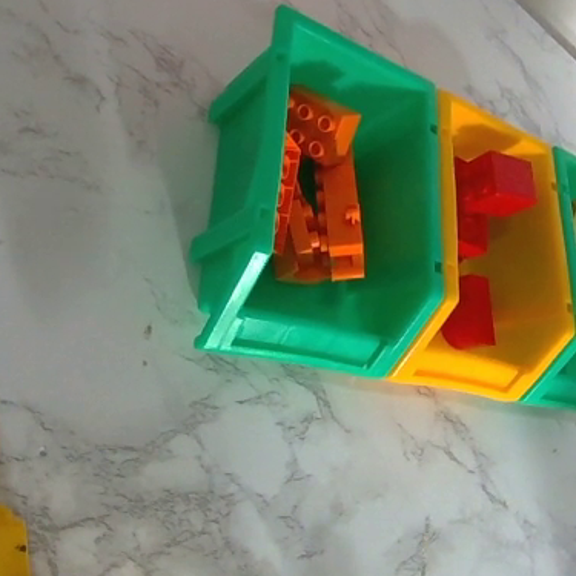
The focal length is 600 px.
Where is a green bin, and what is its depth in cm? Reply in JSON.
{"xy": [375, 335], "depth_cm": 33.6}
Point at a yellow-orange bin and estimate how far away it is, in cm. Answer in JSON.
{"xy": [524, 261], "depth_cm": 42.0}
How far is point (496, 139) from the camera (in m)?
0.415
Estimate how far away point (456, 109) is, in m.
0.391
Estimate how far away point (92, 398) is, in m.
0.287
